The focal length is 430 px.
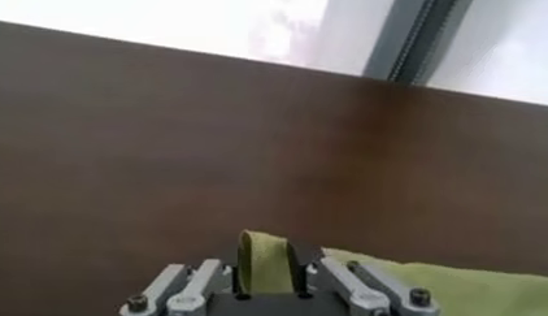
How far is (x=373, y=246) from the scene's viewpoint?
267 millimetres

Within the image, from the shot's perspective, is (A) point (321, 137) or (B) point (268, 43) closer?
(A) point (321, 137)

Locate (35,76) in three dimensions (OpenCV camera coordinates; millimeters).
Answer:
(-179, -61, 308)

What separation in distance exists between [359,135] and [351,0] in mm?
265

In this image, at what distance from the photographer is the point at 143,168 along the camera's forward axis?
27.1cm

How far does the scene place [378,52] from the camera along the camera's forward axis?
0.586m

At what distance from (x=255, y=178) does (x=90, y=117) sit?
12.3 cm

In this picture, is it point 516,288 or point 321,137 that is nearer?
point 516,288

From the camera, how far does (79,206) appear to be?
0.243 metres

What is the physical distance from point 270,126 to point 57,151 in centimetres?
14.8

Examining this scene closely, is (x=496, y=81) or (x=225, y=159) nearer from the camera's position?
(x=225, y=159)

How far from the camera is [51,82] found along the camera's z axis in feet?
1.006

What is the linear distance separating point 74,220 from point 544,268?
0.958 ft

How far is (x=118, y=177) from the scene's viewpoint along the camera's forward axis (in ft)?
0.859

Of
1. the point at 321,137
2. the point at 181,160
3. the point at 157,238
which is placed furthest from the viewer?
the point at 321,137

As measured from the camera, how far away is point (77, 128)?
0.282 meters

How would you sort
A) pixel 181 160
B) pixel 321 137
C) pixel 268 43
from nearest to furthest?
pixel 181 160
pixel 321 137
pixel 268 43

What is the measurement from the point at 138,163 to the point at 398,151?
192mm

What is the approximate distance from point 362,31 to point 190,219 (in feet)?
1.329

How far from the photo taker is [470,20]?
565 mm

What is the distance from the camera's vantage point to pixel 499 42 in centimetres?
59.0

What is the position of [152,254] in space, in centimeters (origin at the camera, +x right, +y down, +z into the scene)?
(-6.7, 5.3, 23.2)

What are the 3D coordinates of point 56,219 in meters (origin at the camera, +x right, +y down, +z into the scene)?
(-0.123, 0.034, 0.234)
